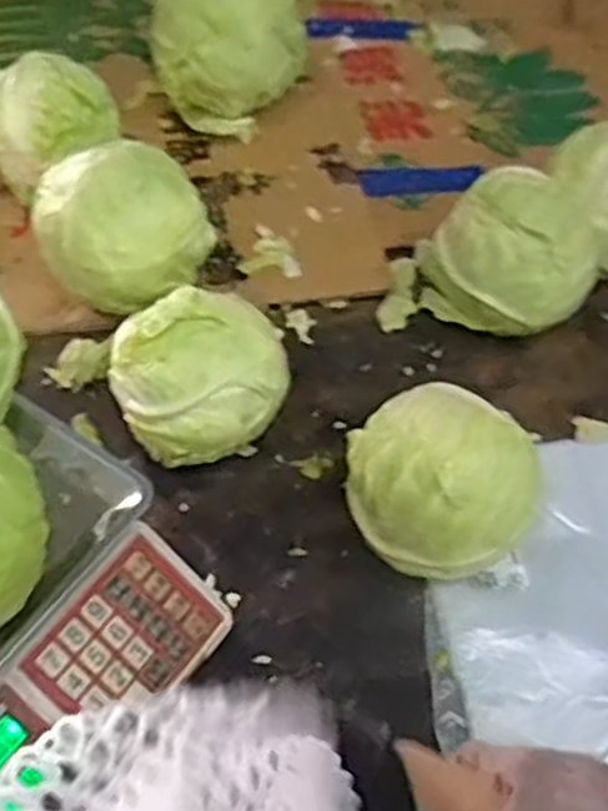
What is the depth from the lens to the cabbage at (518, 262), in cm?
85.0
